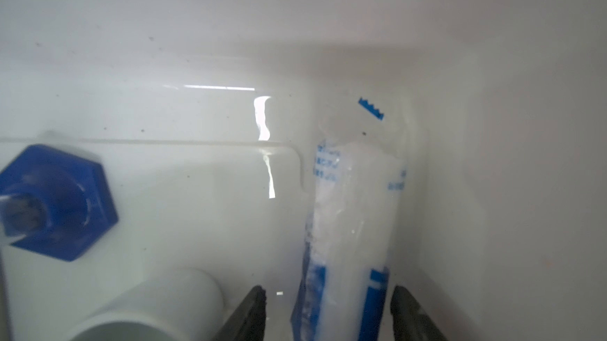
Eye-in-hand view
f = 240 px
left/right + up/down from the gripper's centerline to the plastic packet at <347, 212>
I need it in millimeters.
Answer:
Translate 8 mm right and 41 mm up.
how far the cup at <145, 313> from gripper fingers
I need it in millimeters.
Answer:
I'd put it at 59 mm.
